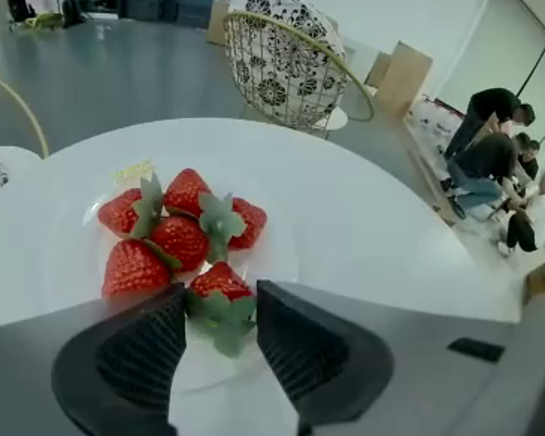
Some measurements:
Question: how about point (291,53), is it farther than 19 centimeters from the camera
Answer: Yes

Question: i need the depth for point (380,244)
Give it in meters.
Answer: 0.198 meters

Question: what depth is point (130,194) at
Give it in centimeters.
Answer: 11.4 centimeters

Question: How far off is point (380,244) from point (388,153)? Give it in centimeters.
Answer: 206.5 centimeters

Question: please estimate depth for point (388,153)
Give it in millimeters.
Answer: 1934 millimeters

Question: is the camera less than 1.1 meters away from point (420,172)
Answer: No

